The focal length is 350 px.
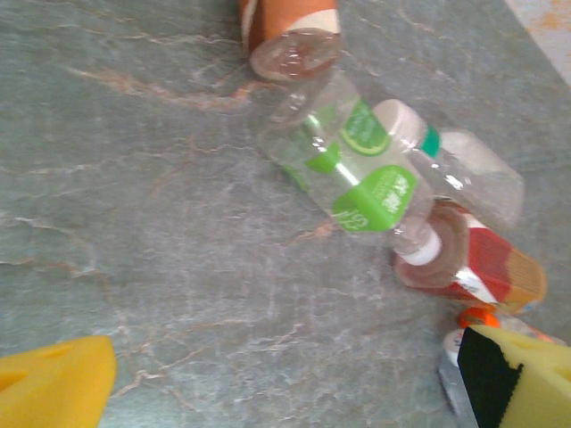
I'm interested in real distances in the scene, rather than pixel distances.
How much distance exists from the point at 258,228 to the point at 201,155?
6.0cm

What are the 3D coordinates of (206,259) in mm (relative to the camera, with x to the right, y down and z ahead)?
(-46, 27, 215)

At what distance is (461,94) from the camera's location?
364mm

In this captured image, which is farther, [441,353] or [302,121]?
[441,353]

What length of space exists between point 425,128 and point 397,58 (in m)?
0.094

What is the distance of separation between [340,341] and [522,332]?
0.210m

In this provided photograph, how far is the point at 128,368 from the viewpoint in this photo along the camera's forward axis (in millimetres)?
191

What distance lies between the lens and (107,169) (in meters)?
0.186

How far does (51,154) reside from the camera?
0.566ft

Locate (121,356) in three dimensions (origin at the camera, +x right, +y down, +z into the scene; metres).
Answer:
(-0.087, 0.077, 0.190)

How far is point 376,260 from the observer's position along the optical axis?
0.294 metres

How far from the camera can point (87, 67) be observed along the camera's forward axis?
0.594 ft

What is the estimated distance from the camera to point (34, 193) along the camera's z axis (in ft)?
0.554

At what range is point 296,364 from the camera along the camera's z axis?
0.823ft

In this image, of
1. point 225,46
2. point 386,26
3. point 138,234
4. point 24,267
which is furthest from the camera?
point 386,26

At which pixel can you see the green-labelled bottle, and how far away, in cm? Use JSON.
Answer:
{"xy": [357, 174], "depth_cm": 20.7}

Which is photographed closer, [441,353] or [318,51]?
[318,51]

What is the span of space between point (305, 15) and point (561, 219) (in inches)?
20.35
